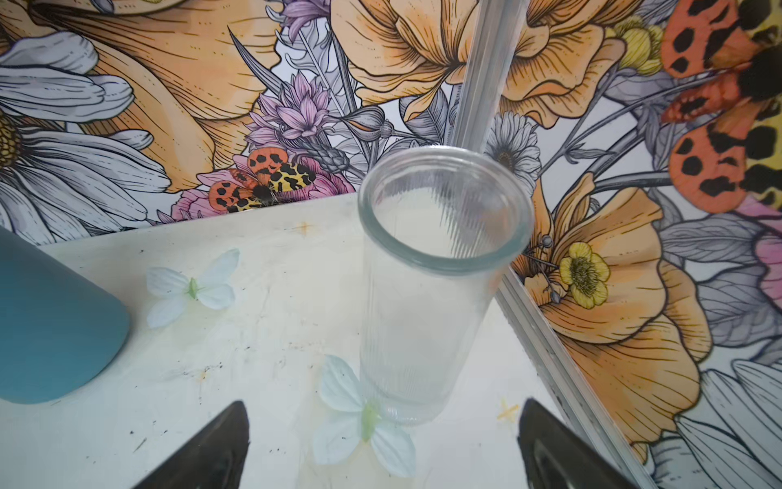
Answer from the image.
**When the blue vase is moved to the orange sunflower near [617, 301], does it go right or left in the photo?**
right

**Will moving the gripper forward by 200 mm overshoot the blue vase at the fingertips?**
yep

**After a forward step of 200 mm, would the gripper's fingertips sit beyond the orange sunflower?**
yep

